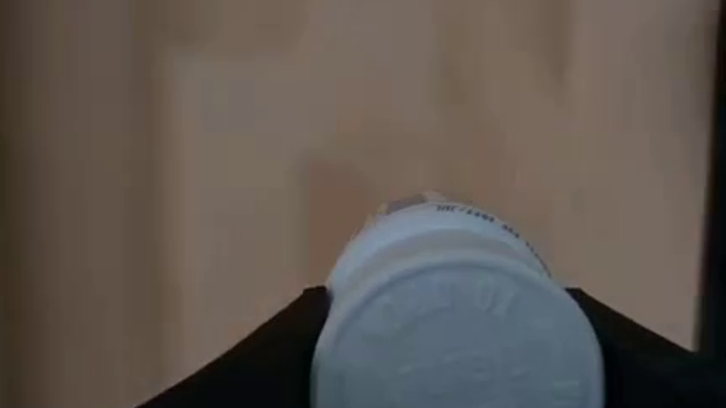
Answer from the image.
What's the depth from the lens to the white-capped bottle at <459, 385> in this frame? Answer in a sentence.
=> Looking through the camera, the white-capped bottle at <459, 385> is about 8.0 centimetres away.
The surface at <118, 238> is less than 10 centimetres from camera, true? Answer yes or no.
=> No.
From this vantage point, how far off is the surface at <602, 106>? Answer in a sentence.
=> The z-distance from the camera to the surface at <602, 106> is 19.5 centimetres.
